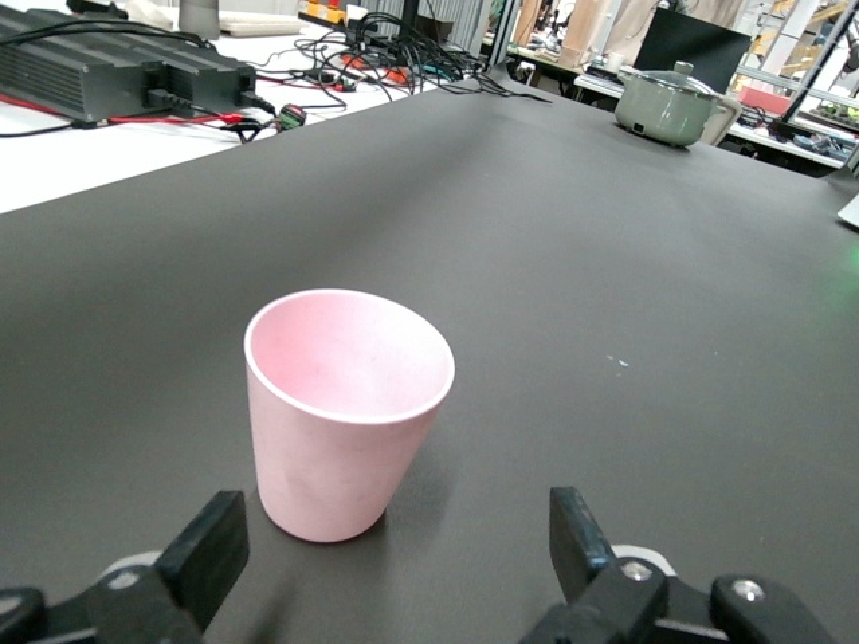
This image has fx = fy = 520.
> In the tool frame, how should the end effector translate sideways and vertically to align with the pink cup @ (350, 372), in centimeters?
2.7 centimeters to the left and 3.7 centimeters up
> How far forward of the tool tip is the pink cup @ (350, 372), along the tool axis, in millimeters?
70 millimeters
